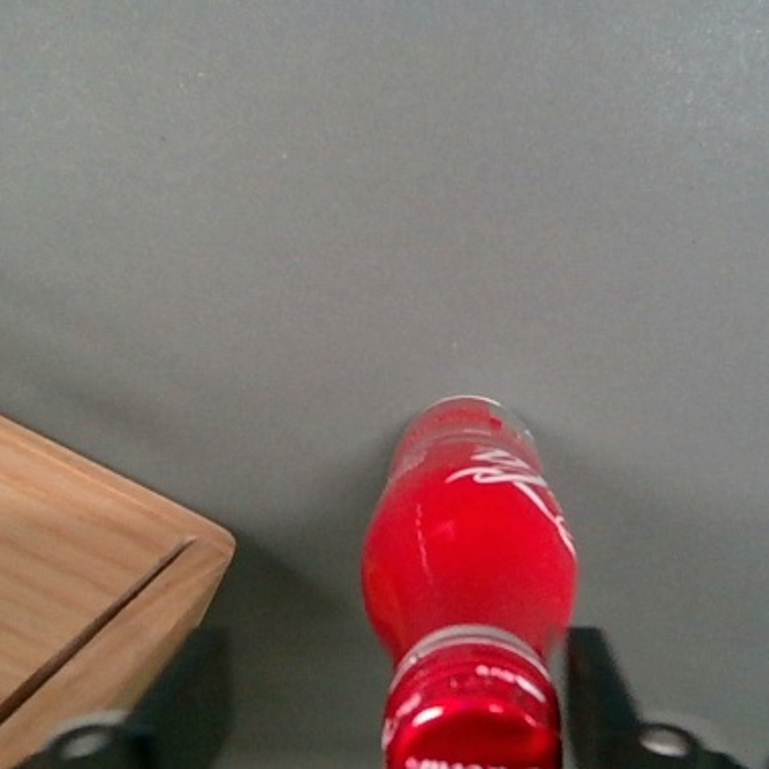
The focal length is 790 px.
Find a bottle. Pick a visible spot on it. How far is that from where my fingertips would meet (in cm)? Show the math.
Where the fingertips would meet: pixel (386, 659), depth ≈ 15.5 cm
Bottle: pixel (469, 552), depth ≈ 17.1 cm
Forward = object depth − fingertip depth = 17.1 − 15.5 = 1.6 cm
Right of the fingertips ≈ 1.7 cm
Down from the fingertips ≈ -1.8 cm
Straight-line distance = √(forward² + right² + down²) = √(1.6² + 1.7² + (-1.8)²) = 2.9 cm
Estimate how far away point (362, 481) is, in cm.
30.0
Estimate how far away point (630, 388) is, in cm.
29.3
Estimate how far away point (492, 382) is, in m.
0.293
